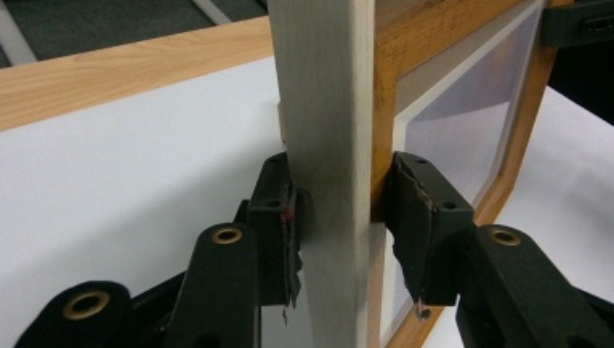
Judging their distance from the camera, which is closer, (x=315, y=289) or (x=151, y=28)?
(x=315, y=289)

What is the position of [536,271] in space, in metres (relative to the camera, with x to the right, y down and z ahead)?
(0.040, 0.017, 0.061)

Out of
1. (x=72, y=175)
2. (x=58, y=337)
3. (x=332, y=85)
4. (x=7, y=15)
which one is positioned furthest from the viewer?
(x=7, y=15)

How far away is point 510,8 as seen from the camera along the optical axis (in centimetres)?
16.2

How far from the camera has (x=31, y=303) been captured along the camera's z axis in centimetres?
18.0

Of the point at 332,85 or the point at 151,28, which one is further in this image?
the point at 151,28

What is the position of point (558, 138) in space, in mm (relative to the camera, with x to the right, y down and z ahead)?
(294, -41, 398)

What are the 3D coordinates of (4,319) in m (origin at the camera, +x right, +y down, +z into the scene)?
(-0.149, 0.072, 0.174)

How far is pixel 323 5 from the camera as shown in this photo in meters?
0.067

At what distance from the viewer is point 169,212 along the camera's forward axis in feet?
0.755

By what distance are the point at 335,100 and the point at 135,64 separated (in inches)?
13.15

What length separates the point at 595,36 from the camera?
204 millimetres

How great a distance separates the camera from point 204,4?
1584 millimetres

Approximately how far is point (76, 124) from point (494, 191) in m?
0.317

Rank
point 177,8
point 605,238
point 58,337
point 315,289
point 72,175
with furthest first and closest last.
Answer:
point 177,8 → point 605,238 → point 72,175 → point 315,289 → point 58,337

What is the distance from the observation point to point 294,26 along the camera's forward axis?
0.074m

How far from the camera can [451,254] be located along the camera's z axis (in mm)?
75

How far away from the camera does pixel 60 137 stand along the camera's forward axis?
0.248 meters

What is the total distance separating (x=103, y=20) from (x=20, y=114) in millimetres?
1381

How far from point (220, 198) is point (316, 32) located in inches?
7.54

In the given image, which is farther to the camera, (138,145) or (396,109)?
(138,145)

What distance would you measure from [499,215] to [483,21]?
0.211 meters

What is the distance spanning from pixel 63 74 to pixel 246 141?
183mm
